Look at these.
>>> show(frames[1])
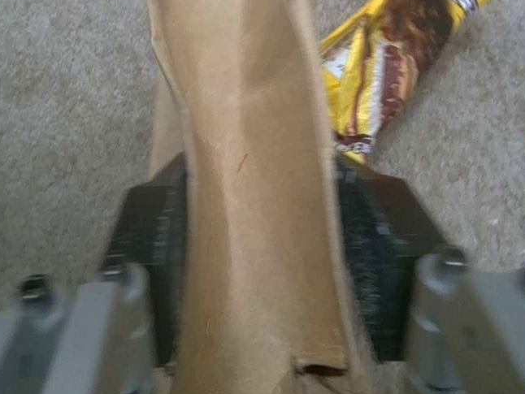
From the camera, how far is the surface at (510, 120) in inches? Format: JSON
{"answer_in": 9}

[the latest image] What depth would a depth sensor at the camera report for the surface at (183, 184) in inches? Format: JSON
{"answer_in": 4}

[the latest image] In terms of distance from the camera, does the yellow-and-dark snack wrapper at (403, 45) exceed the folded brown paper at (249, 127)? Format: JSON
{"answer": true}

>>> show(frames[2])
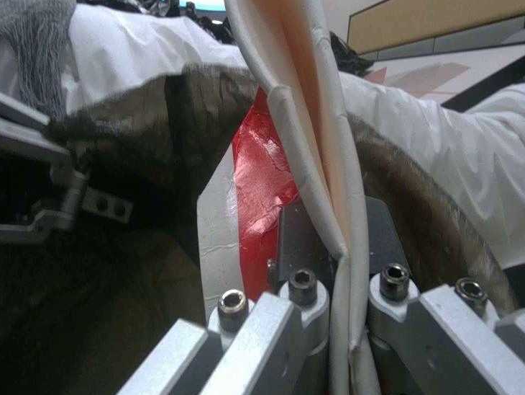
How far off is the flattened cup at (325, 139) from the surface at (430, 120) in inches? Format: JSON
{"answer_in": 21}

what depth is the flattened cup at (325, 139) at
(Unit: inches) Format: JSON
{"answer_in": 5}

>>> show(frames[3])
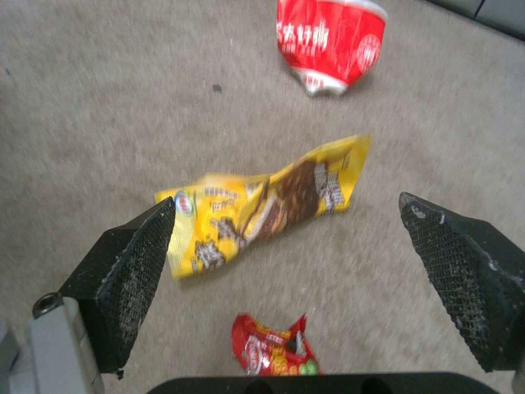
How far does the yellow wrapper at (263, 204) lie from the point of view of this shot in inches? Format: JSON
{"answer_in": 9}

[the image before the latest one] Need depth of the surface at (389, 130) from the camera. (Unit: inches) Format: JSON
{"answer_in": 21}

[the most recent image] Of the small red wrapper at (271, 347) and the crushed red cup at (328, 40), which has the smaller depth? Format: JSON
{"answer": "small red wrapper"}

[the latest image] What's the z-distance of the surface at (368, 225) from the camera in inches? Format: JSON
{"answer_in": 11}

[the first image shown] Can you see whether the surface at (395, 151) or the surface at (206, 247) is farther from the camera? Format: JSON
{"answer": "surface at (395, 151)"}

